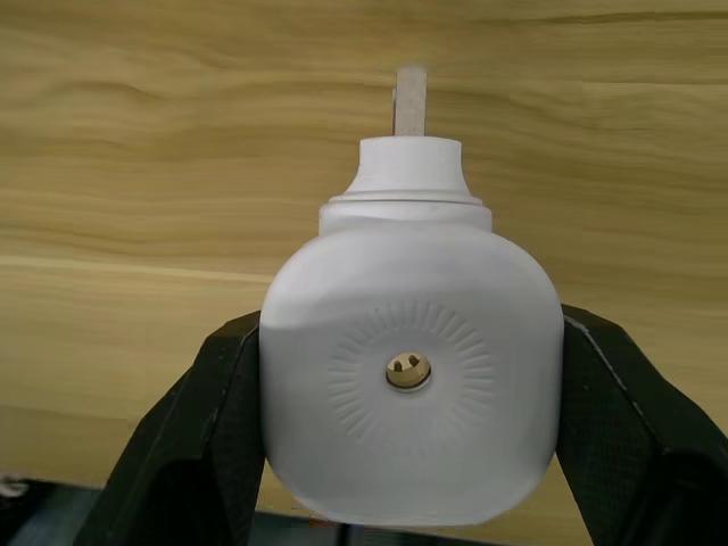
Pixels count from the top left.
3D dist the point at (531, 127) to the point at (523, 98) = 1.1 cm
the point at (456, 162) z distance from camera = 8.7 cm
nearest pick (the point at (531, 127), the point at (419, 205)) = the point at (419, 205)
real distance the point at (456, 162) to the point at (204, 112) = 12.7 cm
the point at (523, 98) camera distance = 16.4 cm
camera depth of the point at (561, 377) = 8.3 cm
